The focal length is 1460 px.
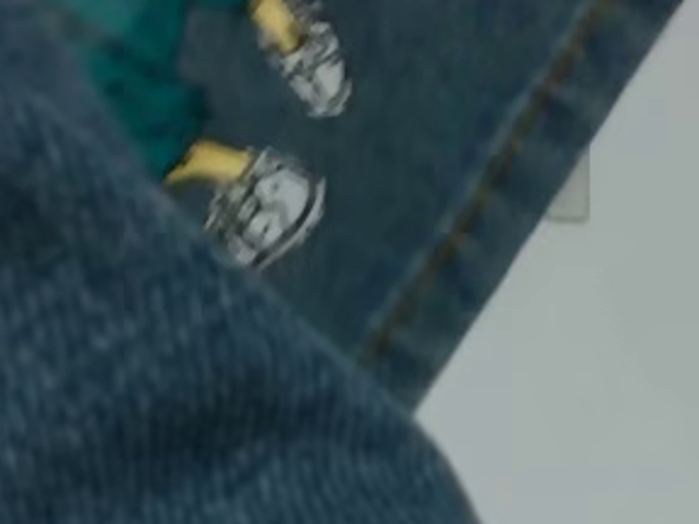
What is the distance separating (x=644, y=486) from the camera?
0.337 metres

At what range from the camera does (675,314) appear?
13.42 inches

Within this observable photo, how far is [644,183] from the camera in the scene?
33.5cm

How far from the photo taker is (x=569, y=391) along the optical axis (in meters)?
0.324

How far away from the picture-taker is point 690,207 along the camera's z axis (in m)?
0.342
